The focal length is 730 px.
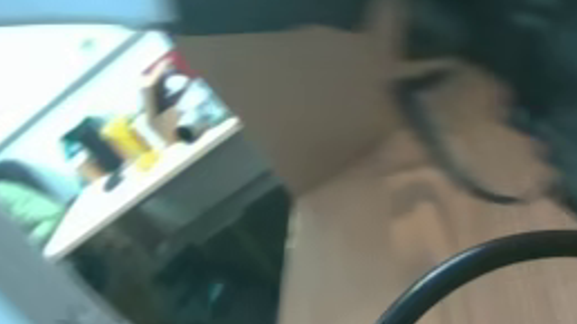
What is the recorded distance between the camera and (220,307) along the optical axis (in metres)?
2.291

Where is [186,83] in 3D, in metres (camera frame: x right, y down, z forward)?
(-0.296, -0.233, 2.174)

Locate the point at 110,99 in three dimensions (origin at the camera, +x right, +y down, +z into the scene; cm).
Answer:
(-58.4, -20.9, 245.4)

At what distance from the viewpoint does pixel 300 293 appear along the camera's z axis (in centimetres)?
75.8

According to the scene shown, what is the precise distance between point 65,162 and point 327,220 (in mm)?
1973

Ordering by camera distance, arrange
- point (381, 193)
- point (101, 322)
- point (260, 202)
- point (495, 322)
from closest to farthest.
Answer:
point (101, 322) < point (495, 322) < point (381, 193) < point (260, 202)

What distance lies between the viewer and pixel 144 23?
24.6cm

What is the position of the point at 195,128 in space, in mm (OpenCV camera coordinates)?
(-260, -97, 2099)

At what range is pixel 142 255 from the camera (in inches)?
101.99

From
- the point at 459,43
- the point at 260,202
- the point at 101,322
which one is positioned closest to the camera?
the point at 459,43

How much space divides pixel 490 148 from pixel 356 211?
0.177 meters

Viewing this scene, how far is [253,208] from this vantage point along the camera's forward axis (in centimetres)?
241.8

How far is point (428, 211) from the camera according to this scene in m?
0.708

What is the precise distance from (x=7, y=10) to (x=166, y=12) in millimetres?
64

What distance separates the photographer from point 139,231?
100.06 inches

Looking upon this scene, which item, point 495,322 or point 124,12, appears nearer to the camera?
point 124,12

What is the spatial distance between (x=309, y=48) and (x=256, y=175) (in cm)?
145.8

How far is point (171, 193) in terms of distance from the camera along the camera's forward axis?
241.6cm

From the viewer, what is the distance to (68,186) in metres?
2.635

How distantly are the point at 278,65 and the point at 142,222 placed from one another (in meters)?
1.713

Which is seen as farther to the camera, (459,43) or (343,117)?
(343,117)
